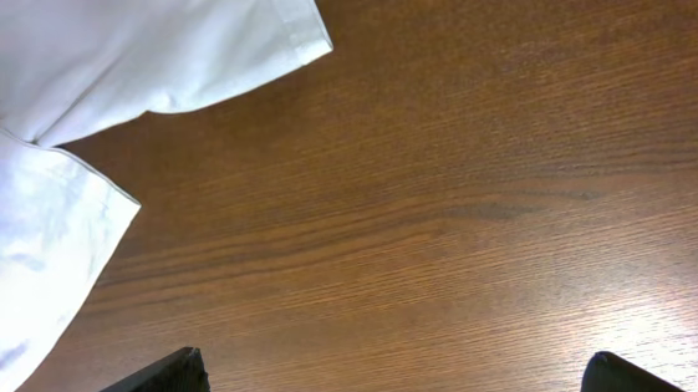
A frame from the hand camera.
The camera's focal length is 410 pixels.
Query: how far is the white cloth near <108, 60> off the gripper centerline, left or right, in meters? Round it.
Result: 0.19 meters to the left
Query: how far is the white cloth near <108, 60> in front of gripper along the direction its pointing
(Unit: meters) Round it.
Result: About 0.21 meters
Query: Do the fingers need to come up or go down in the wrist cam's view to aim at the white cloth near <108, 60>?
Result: Up
